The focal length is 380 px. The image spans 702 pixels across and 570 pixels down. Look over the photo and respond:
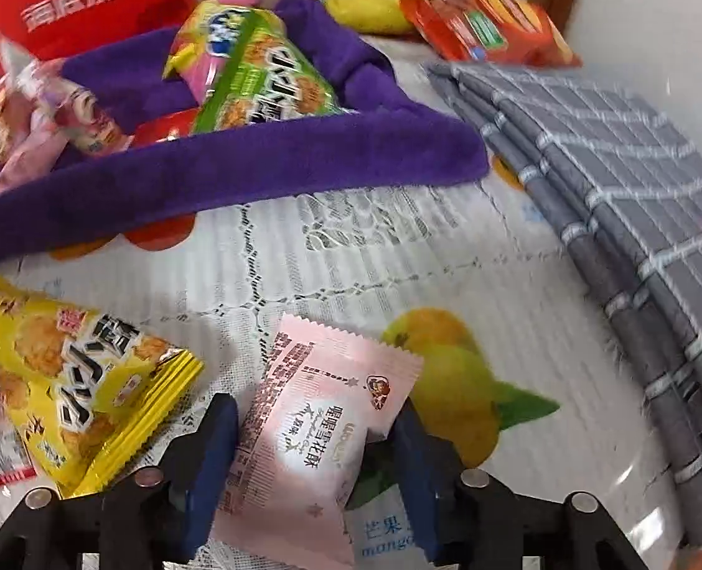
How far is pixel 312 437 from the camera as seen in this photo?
0.325 feet

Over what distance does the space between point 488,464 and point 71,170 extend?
0.205m

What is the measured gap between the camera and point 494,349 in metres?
0.142

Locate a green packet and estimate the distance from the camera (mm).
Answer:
[261,78], 154 mm

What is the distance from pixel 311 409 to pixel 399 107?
14.1cm

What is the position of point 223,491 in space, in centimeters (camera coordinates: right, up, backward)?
(-3.5, -5.8, -9.2)

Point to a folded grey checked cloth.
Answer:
(646, 206)

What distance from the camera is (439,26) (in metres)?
0.276

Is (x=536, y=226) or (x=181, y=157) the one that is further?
(x=536, y=226)

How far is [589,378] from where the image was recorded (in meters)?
0.137

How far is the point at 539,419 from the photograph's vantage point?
0.126 metres

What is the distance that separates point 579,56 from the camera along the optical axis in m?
0.419

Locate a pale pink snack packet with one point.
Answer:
[311, 442]

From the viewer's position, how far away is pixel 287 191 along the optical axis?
174 millimetres

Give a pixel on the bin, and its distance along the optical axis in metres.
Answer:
(180, 183), 0.153 metres

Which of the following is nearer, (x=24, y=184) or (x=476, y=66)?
(x=24, y=184)

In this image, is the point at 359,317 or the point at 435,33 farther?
the point at 435,33

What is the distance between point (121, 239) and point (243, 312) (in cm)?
7.4

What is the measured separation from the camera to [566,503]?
0.216 ft

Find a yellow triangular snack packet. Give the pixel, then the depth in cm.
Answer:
[68, 376], 8.5 cm

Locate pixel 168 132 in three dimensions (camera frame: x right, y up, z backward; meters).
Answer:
(-0.089, 0.078, -0.165)

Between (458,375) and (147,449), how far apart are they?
0.369ft
